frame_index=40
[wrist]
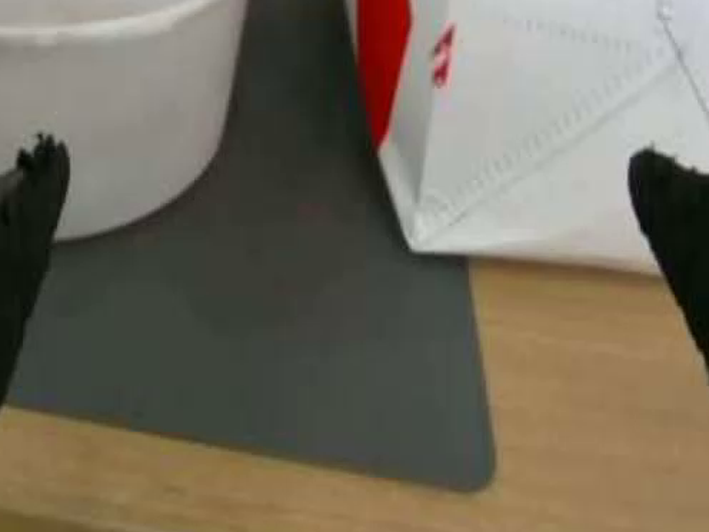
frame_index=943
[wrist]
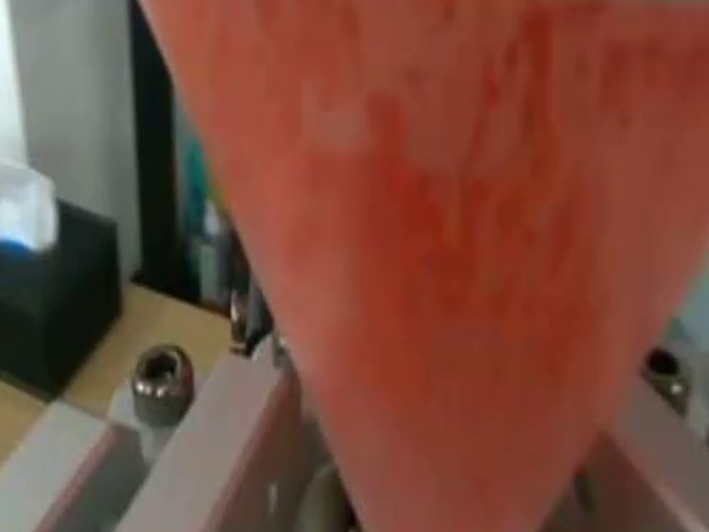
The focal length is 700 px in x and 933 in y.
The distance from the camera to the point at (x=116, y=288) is 741 millimetres.
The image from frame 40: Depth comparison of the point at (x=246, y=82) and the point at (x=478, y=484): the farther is the point at (x=246, y=82).
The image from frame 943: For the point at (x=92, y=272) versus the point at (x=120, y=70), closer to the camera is the point at (x=92, y=272).
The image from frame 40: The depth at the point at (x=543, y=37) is 301 millimetres.
